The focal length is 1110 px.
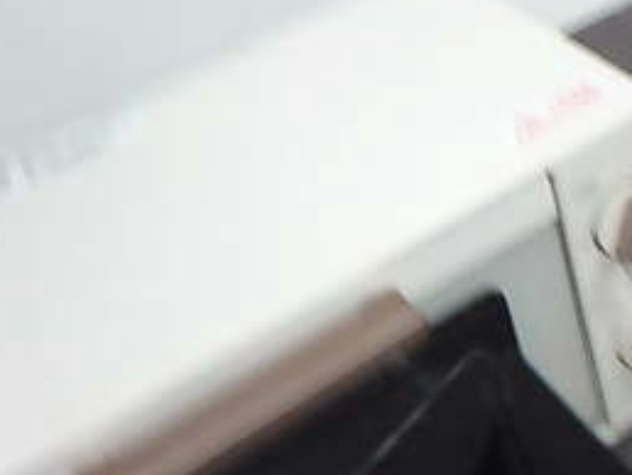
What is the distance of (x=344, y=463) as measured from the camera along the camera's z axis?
20.39 inches

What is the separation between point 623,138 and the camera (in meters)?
0.455

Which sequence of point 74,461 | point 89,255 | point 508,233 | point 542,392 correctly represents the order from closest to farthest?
point 542,392
point 74,461
point 508,233
point 89,255

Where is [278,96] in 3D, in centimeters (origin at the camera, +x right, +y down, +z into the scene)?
(-1.9, -7.0, 55.5)

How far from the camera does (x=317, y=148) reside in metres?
0.510

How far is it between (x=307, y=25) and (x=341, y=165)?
140 millimetres

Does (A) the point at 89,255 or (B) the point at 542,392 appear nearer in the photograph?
(B) the point at 542,392

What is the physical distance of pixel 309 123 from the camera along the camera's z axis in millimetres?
526

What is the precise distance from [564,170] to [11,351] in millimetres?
230

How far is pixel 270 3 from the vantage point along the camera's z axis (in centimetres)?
81.3

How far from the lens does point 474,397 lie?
0.380ft

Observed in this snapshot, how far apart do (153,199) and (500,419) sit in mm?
417

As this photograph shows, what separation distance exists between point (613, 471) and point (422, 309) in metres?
0.366

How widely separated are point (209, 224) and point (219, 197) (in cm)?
1.8

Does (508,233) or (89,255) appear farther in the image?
(89,255)

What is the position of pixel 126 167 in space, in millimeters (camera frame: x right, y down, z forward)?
(-88, -34, 546)

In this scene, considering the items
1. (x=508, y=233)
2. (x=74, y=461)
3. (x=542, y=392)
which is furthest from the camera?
(x=508, y=233)

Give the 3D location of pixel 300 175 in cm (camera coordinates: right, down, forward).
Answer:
(-0.7, -2.8, 49.6)

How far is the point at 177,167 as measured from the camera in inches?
20.95

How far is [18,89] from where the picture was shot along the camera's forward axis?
2.566ft

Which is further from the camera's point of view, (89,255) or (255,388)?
(89,255)

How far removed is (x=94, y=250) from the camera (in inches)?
19.64

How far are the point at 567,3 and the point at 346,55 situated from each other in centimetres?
40.6
